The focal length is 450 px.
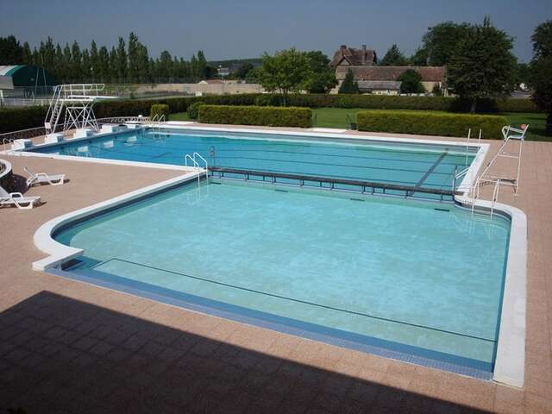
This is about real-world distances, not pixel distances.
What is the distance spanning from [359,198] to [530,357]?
23.8 ft

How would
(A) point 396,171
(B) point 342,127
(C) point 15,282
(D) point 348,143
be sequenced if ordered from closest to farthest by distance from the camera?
(C) point 15,282, (A) point 396,171, (D) point 348,143, (B) point 342,127

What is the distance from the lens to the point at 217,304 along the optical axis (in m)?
6.54

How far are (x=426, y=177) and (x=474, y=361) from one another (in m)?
9.78

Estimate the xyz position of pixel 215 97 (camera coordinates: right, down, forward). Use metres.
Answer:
(-4.80, -8.67, 35.16)

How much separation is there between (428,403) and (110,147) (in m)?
19.0

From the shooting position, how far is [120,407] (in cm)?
389

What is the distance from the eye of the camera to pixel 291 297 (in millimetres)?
6770

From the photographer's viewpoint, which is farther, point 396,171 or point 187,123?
point 187,123

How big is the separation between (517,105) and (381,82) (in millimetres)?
25538

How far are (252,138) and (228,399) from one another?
18.6m

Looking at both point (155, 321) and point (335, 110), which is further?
point (335, 110)

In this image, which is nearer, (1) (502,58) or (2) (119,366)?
(2) (119,366)

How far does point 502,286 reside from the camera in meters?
7.04

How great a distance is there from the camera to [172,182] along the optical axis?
1220 centimetres

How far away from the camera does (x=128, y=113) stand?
27.8 m

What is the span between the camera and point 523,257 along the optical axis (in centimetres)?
707

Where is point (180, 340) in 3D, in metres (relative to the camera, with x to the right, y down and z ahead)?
(-1.06, 1.48, 4.94)

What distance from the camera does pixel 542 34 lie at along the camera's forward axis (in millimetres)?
78750

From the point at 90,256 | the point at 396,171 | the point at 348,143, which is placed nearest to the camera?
the point at 90,256

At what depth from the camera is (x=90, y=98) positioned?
2034cm

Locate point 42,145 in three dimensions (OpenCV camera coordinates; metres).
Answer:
(-9.74, -2.57, 18.61)

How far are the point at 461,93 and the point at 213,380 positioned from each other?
30.5 meters
